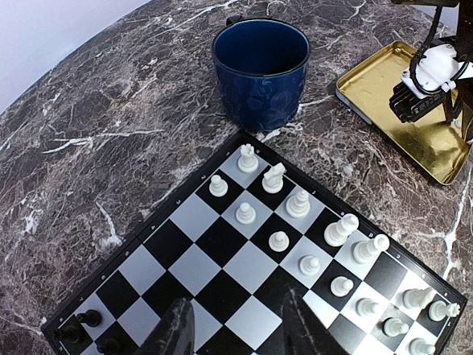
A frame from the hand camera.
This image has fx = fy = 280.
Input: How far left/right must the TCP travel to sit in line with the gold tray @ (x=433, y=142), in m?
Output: 0.228 m right.
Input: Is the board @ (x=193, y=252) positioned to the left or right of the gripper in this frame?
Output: Left.
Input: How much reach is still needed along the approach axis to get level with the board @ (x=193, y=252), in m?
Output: 0.104 m.
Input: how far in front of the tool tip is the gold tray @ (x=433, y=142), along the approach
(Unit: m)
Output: 0.185 m.
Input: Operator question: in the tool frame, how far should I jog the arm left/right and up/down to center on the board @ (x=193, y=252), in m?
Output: 0.034 m left, then 0.067 m down.
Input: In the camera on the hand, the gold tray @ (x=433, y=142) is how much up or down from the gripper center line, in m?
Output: 0.004 m up.
